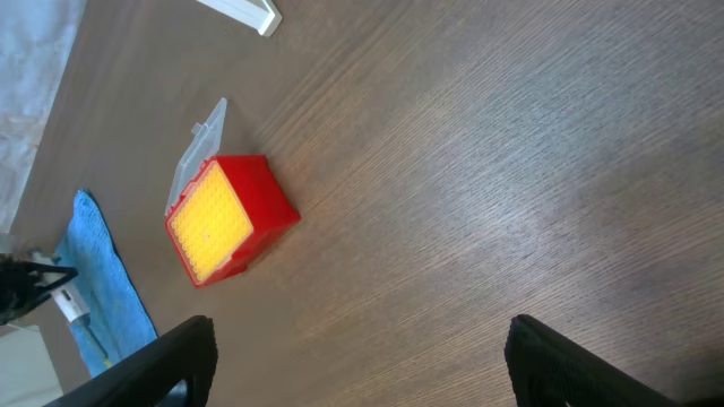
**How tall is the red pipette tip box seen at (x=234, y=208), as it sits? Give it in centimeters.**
About 6.0 centimetres

